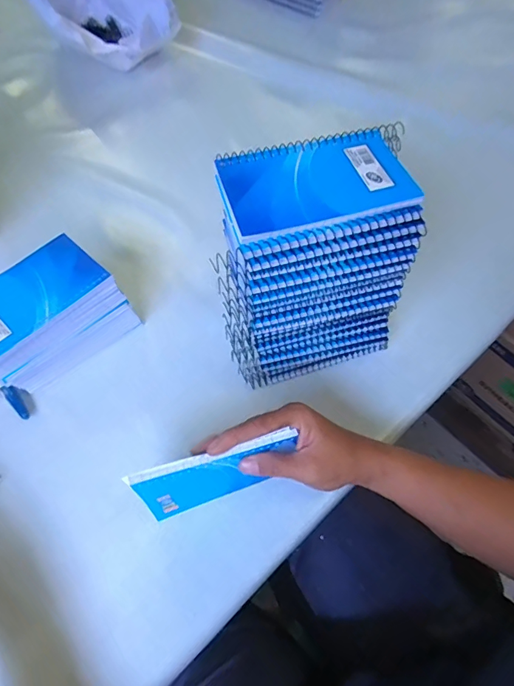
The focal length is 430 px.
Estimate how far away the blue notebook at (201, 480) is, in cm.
35.4
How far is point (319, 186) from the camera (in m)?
0.308
